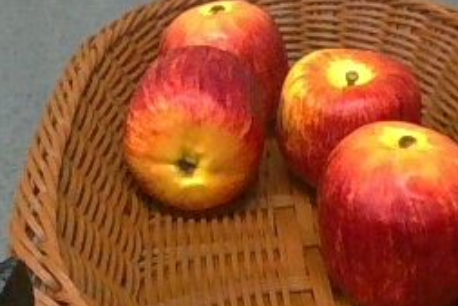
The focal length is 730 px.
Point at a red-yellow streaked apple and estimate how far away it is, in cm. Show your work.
Pixel: (337, 89)
Endpoints: (277, 140), (404, 63)
Size in the image = sqrt((404 - 277)**2 + (140 - 63)**2) = 149 px
Real size ~ 7.1 cm
Depth = focal length * real size / size in the image = 730 * 7.1 / 149 = 34.8 cm
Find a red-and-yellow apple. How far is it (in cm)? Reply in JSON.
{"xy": [406, 216], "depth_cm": 25.8}
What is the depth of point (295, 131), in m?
0.340
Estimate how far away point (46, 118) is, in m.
0.315
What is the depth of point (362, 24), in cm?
45.3
